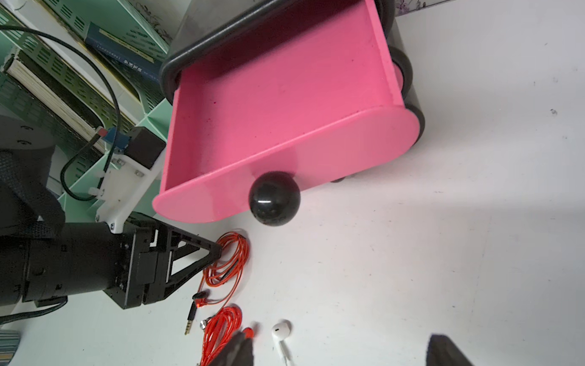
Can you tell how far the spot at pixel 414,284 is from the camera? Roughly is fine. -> approximately 0.23 m
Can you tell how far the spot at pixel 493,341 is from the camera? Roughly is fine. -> approximately 0.18 m
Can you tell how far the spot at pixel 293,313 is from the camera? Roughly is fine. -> approximately 0.28 m
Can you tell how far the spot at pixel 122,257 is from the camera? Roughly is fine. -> approximately 0.27 m
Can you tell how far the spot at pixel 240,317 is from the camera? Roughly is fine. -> approximately 0.31 m
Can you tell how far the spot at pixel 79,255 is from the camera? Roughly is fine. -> approximately 0.25 m
